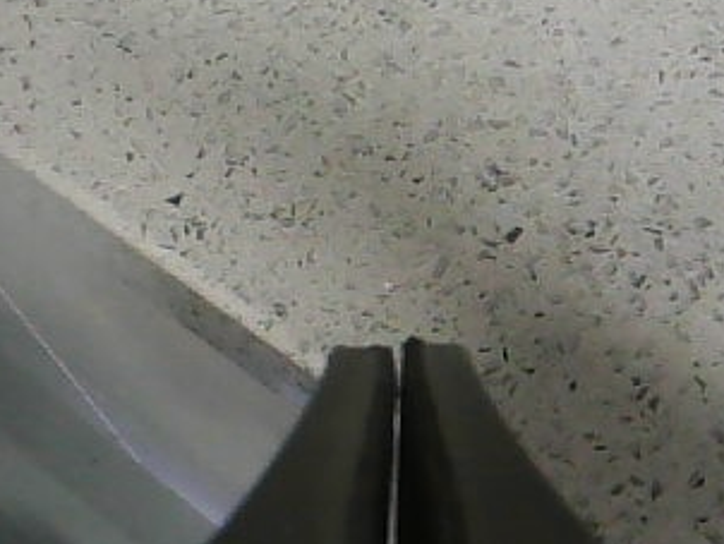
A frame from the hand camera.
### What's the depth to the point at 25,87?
Depth: 23.8 cm.

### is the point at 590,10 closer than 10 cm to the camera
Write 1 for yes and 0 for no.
0

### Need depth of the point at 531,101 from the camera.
Close to 23.2 cm.

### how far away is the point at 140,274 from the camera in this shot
23.7 cm or so.

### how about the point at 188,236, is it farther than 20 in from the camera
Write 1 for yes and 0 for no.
0

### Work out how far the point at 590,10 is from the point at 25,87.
Roughly 11.7 cm in a straight line.

